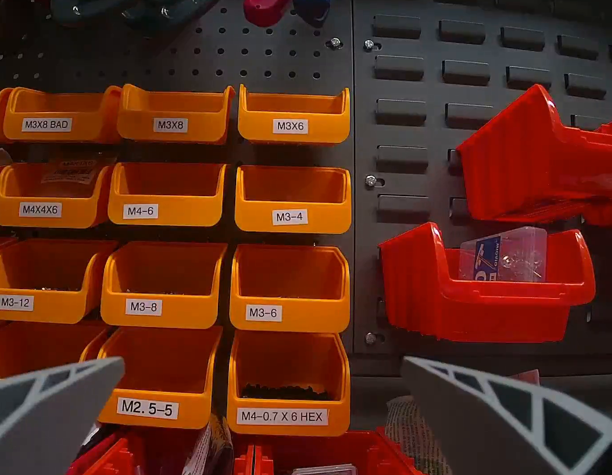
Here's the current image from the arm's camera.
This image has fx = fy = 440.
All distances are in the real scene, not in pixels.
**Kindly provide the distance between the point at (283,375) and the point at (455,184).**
About 25 centimetres.

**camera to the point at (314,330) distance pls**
The depth is 33 centimetres.

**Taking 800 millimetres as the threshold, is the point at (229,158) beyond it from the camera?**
no

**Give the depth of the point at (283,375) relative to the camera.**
About 38 centimetres.

